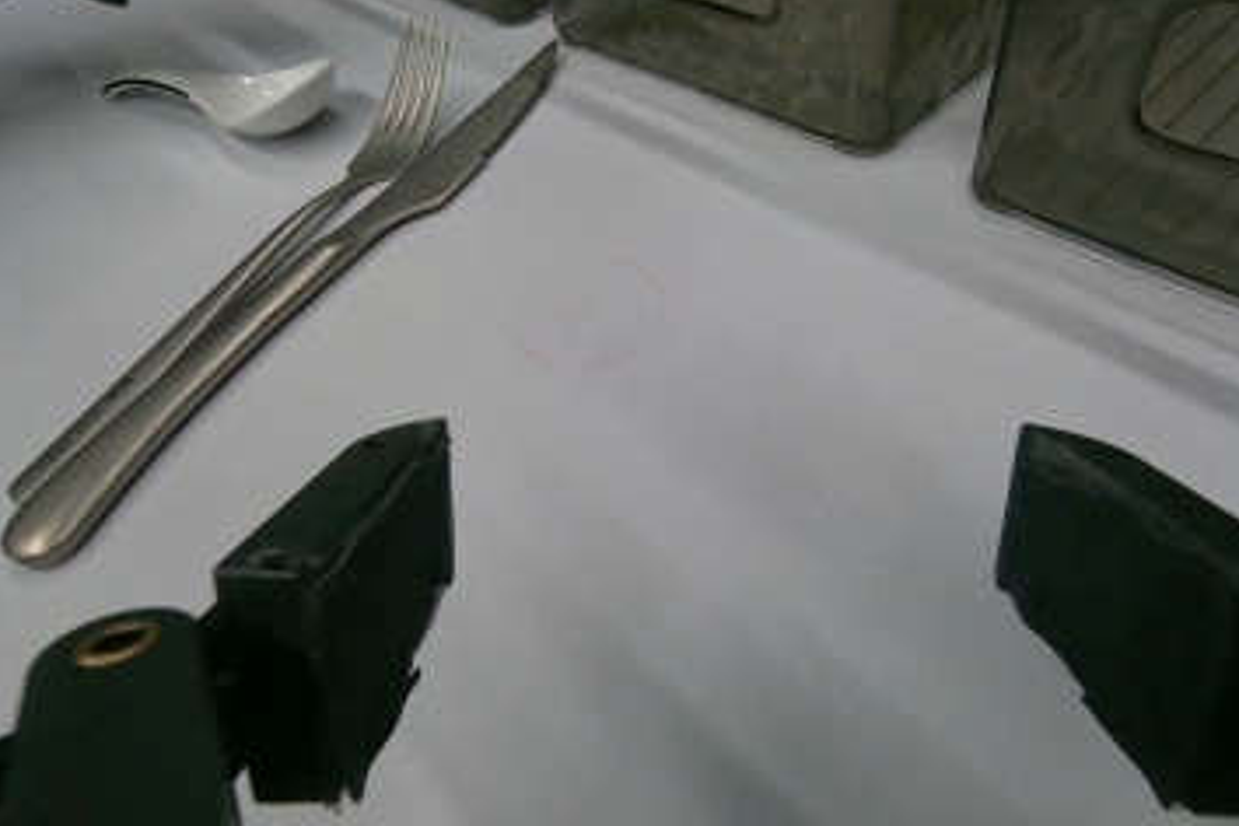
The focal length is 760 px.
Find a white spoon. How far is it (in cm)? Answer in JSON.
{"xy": [257, 103], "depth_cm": 27.0}
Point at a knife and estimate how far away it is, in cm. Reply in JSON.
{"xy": [50, 526], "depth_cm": 17.2}
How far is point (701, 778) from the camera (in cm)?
12.3
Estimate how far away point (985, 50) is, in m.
0.230
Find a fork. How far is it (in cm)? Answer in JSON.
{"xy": [390, 152], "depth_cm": 25.3}
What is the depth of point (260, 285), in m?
0.219
